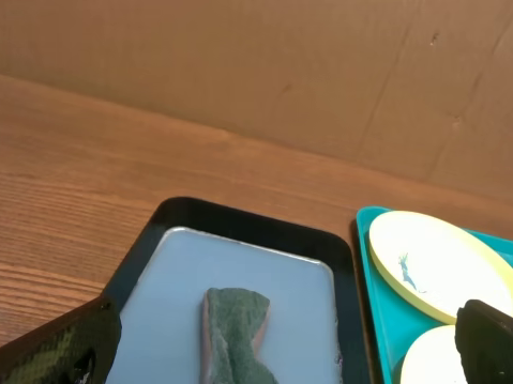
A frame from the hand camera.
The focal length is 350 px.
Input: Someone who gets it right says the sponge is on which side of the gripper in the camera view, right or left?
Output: left
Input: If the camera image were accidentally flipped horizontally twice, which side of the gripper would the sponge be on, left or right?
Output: left
